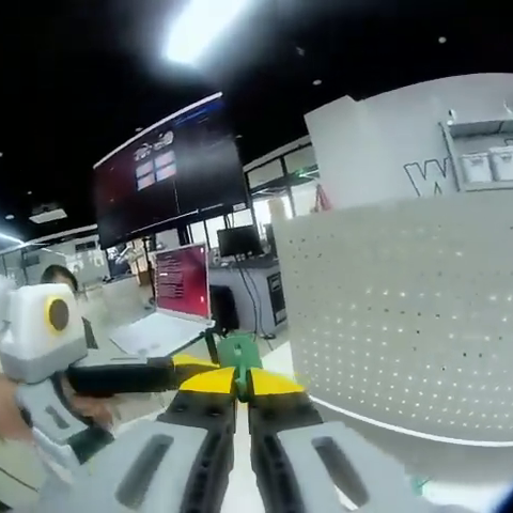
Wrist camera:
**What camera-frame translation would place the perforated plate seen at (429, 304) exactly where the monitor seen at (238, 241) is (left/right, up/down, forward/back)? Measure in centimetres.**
left: 23.8, up: 33.7, forward: 283.0

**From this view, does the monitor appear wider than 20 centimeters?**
yes

